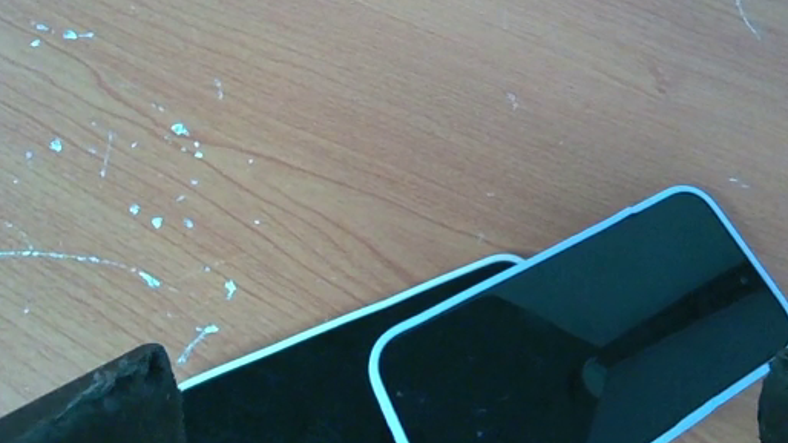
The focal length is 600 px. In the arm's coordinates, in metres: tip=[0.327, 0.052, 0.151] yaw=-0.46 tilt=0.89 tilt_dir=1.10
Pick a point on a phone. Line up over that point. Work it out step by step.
Phone: at (537, 383)
Going straight down, the gripper lands at: (464, 397)
Offset right in the image ~ 0.025 m
Offset up in the image ~ 0.004 m
Image right, in the arm's axes = (cos(yaw), sin(yaw)) = (cos(-0.46), sin(-0.46)) = (0.896, -0.444)
Image up, in the arm's axes = (-sin(yaw), cos(yaw)) = (0.444, 0.896)
Move = offset right * image right + offset up * image up = 0.025 * (0.896, -0.444) + 0.004 * (0.444, 0.896) = (0.024, -0.008) m
Goal = tip + move = (0.327, 0.052) + (0.024, -0.008) = (0.351, 0.044) m
Length of the move = sqrt(0.024**2 + (-0.008)**2) = 0.025 m
Lined up already (within 0.02 m)? 0.025 >= 0.02, so no
